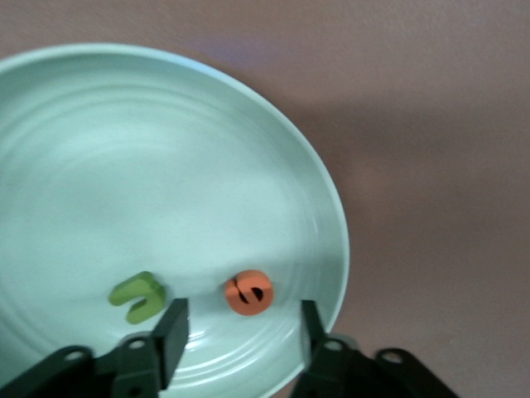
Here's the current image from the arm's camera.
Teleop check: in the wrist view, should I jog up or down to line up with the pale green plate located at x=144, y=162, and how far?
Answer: 79 mm up in the wrist view.
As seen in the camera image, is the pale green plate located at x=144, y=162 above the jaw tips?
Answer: Yes.
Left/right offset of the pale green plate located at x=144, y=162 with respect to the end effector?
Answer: My estimate is 47 mm left.
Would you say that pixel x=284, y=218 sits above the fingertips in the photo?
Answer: Yes.
